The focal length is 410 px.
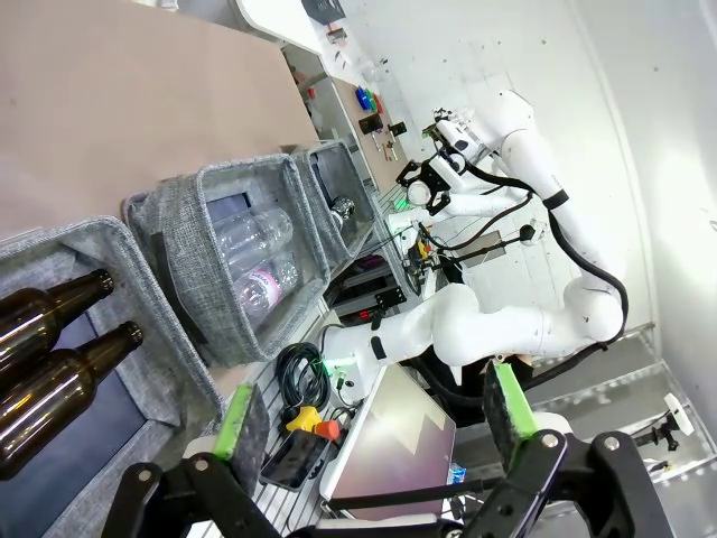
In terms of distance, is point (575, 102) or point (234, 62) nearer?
point (234, 62)

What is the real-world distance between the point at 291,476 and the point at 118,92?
0.618 metres

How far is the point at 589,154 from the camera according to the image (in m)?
2.899

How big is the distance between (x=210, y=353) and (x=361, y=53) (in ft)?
8.393

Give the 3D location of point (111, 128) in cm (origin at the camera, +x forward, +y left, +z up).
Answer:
(40.3, 29.7, 17.6)

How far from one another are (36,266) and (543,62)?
11.370 feet

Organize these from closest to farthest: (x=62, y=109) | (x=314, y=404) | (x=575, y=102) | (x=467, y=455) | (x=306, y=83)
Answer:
1. (x=62, y=109)
2. (x=314, y=404)
3. (x=306, y=83)
4. (x=575, y=102)
5. (x=467, y=455)

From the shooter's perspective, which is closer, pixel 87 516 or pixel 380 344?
pixel 87 516

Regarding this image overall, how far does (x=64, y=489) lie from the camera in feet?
0.778

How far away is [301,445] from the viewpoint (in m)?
0.683

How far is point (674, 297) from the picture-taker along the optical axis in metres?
2.708

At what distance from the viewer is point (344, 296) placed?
2581 millimetres

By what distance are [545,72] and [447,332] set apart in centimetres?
290.1

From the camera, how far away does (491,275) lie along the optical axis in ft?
11.667

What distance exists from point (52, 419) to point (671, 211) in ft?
11.397

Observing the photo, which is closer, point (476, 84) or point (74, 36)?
point (74, 36)

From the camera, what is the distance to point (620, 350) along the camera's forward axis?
351.7 centimetres

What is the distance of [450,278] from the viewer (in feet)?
9.645

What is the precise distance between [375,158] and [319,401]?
146.7cm

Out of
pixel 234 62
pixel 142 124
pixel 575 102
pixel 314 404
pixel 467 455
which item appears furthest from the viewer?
pixel 467 455

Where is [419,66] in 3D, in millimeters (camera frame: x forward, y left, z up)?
(2960, -485, 1676)

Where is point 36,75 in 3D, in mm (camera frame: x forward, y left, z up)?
(301, 351, 217)

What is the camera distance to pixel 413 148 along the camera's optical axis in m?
3.230
